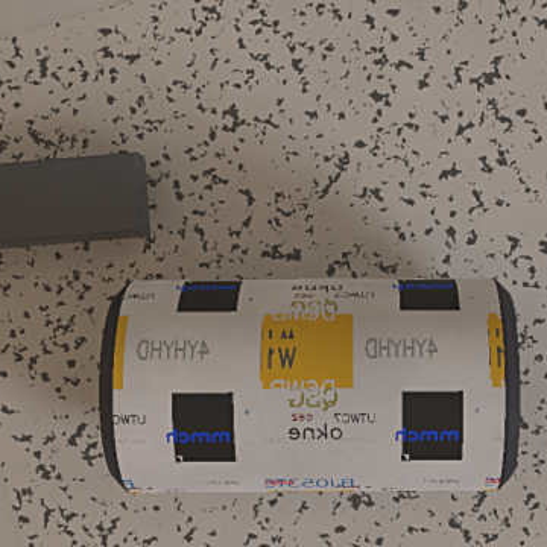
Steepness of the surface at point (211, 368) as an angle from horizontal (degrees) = 10
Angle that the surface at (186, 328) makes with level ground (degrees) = 31
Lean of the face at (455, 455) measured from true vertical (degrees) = 52
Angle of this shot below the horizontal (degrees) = 84
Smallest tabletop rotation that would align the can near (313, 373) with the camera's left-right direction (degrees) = 0
